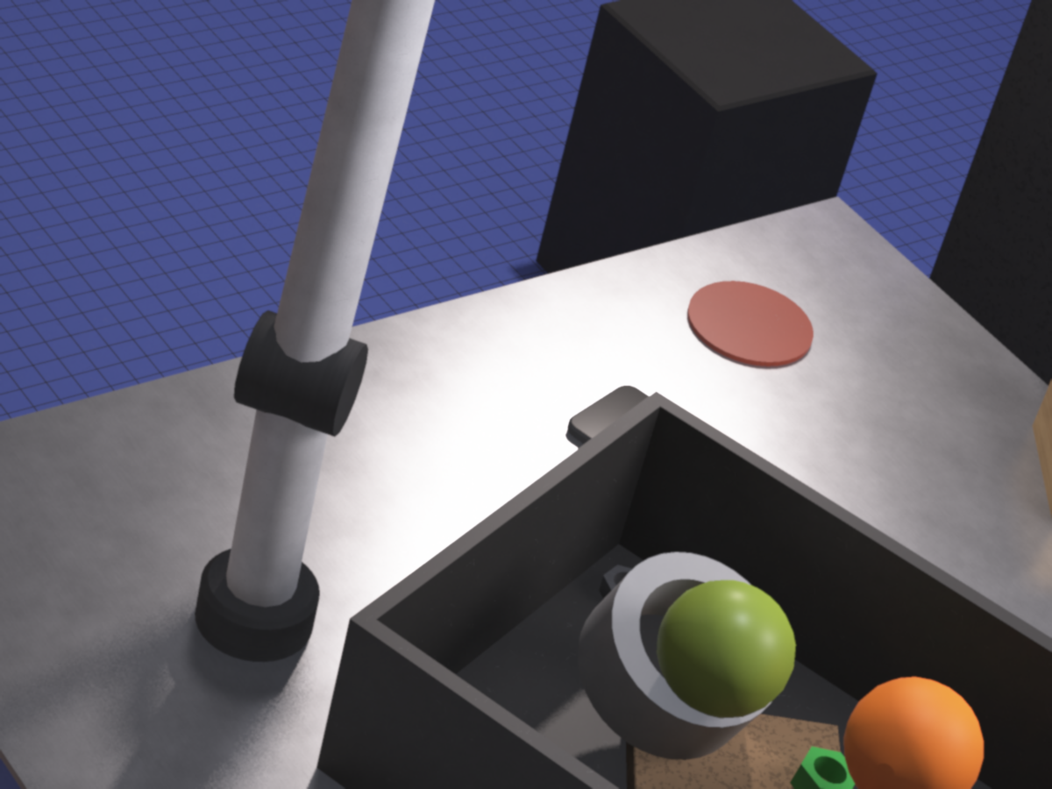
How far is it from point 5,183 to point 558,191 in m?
0.661

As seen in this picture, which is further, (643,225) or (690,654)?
(643,225)

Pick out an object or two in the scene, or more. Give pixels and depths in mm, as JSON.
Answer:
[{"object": "nut", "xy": [823, 769], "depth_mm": 1595}]

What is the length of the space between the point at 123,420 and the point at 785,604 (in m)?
0.439

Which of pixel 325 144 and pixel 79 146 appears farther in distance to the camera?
pixel 79 146

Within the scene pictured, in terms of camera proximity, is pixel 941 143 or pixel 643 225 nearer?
pixel 643 225

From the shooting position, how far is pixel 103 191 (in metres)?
3.301

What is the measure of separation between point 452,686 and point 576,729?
0.585ft

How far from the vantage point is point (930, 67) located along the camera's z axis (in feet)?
12.866

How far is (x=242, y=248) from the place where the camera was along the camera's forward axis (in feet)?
10.725

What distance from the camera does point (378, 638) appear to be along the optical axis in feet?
4.860

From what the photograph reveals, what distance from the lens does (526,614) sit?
1.685 metres

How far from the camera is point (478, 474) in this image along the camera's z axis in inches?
70.40

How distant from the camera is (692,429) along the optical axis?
66.08 inches

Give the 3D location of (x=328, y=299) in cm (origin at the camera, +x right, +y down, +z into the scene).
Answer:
(-10.7, -5.1, 147.7)

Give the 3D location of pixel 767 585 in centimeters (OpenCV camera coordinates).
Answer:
(14.9, 11.8, 169.6)

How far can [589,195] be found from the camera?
10.622ft

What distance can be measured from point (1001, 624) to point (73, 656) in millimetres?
541
